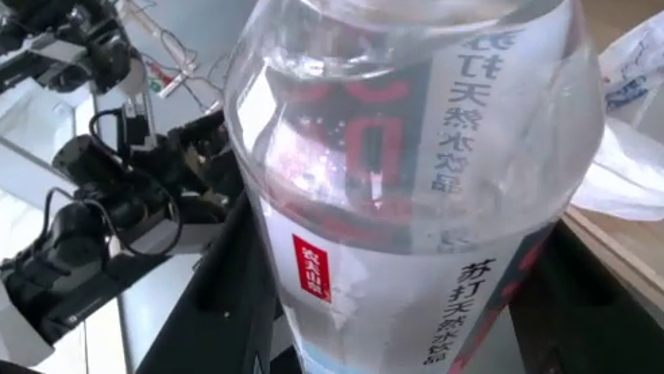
I'd like the distance from the camera to the surface at <43, 304>. Answer in cm. Digits only.
61.1
Tell me the distance from the viewpoint to the surface at <639, 81>. Answer in cm. Digits only.
57.1
I want to know how far the surface at <143, 289> is from the camera. Answer in cm. Digits only.
223.9
If I'm looking through this camera, how far away is the surface at <151, 207> (cm)? Digits only.
59.5
I need to know which of the surface at <640, 176> and the surface at <651, 34> is farther from the camera.
surface at <651, 34>
Find the depth of the surface at <119, 246>. Answer in cm. Digits only.
59.8
